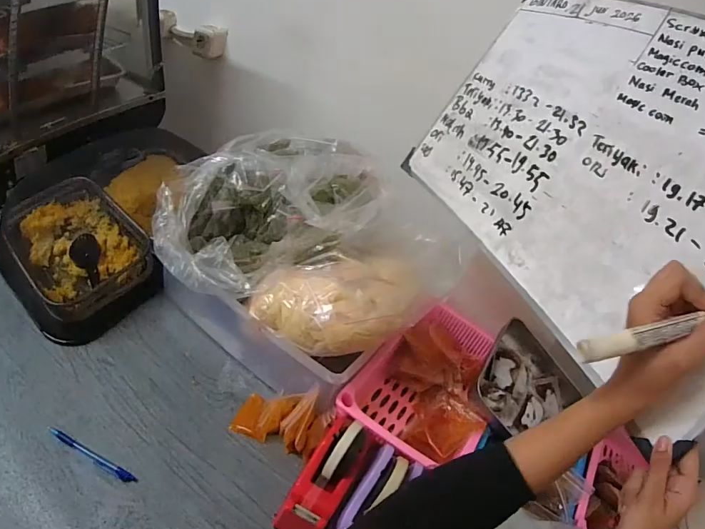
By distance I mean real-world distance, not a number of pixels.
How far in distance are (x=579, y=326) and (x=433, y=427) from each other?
314 millimetres

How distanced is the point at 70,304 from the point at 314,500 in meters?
0.47

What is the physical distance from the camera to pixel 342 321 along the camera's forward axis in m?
0.50

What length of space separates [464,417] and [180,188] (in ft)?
1.71

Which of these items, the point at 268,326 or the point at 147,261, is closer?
the point at 268,326

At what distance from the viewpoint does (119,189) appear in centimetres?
73.3

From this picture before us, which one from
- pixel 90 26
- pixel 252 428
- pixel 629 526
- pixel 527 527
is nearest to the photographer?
pixel 629 526

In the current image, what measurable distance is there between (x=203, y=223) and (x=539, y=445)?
1.699 feet

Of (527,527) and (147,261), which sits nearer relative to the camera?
(527,527)

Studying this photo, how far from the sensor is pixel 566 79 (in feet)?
1.53

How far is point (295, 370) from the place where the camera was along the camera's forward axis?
619 millimetres

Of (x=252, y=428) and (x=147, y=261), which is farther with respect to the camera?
(x=147, y=261)

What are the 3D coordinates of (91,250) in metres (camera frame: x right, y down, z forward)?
(-0.442, -0.031, 0.644)

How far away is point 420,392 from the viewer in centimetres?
64.9

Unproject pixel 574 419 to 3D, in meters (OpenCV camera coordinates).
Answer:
(0.151, 0.107, 0.261)

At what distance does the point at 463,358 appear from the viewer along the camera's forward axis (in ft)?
2.36

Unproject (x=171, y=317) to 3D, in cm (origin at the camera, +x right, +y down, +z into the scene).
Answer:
(-29.4, 7.9, 66.3)

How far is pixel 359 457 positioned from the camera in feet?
1.60

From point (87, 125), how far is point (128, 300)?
45.4 centimetres

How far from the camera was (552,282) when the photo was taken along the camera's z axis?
392 millimetres

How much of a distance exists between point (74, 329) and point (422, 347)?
21.88 inches

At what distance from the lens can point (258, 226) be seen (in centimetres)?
61.9

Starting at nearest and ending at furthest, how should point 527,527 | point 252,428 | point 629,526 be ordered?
point 629,526
point 527,527
point 252,428
